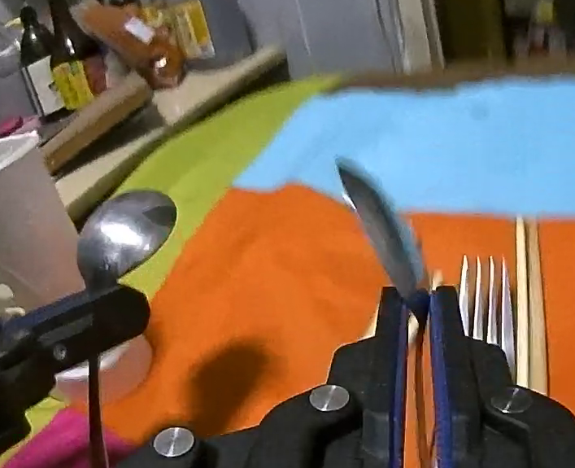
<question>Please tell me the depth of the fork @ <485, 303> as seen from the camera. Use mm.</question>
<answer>It's 212 mm away.</answer>
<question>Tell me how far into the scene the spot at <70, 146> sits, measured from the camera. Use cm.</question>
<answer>The spot at <70, 146> sits about 54.8 cm away.</answer>
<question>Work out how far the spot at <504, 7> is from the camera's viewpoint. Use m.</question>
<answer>Approximately 1.661 m.</answer>
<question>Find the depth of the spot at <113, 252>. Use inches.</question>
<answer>About 6.8 in.</answer>
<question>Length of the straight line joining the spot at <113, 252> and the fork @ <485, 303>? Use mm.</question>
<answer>157 mm</answer>
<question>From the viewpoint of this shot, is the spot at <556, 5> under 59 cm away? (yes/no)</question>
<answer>No.</answer>
